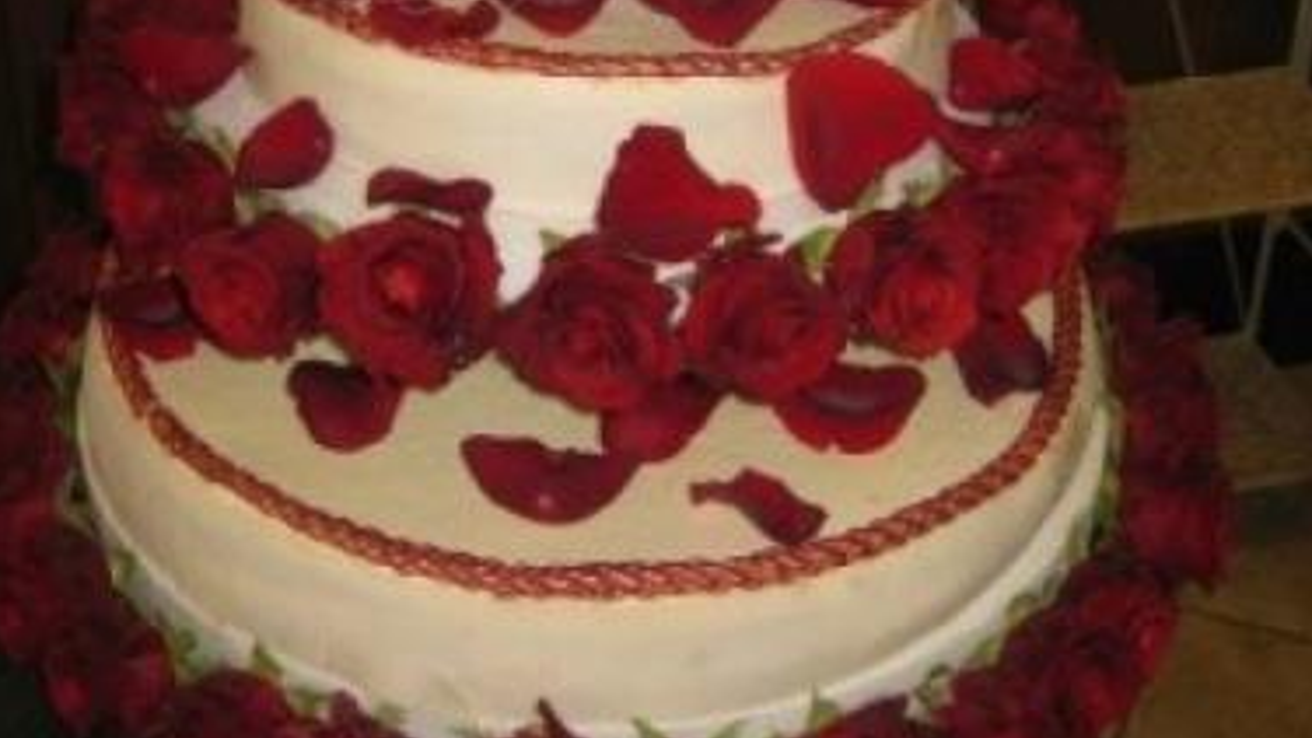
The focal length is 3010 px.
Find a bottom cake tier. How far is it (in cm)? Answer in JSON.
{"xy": [600, 578], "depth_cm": 106.9}
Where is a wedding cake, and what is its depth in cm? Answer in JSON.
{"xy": [586, 229], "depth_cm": 112.3}
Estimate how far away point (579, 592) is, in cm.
106.8
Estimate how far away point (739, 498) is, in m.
1.093
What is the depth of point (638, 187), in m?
1.091
